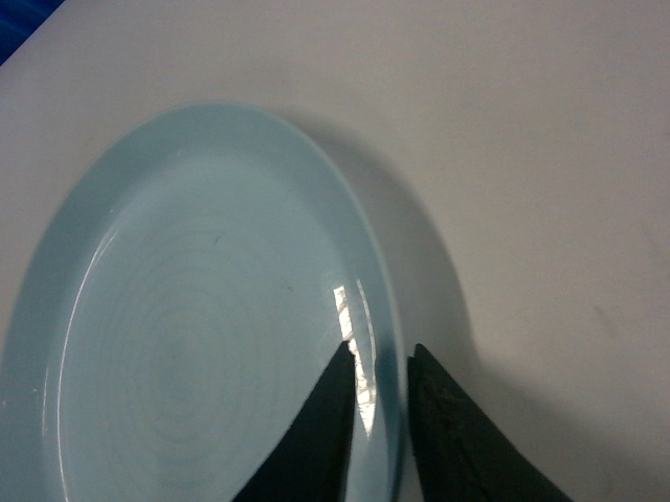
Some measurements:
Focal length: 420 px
I'm trying to figure out if the surface at (230, 83) or the surface at (560, 163) is closer to the camera. Which? -> The surface at (560, 163)
10 inches: is the surface at (227, 320) farther than that from the camera? -> Nope
What's the range from the camera to the surface at (93, 194), in inches? -> About 6.9 inches
Let me know the depth of the surface at (114, 334). Give it in inches. -> About 6.6 inches
How far away does the surface at (284, 412) sit from the point where this was shot, in inches? -> About 4.7 inches
What's the depth to the surface at (197, 29), in inches? -> About 7.5 inches
what is distance between the surface at (560, 163) and the surface at (227, 320)
Give it in inches. -> About 4.2 inches
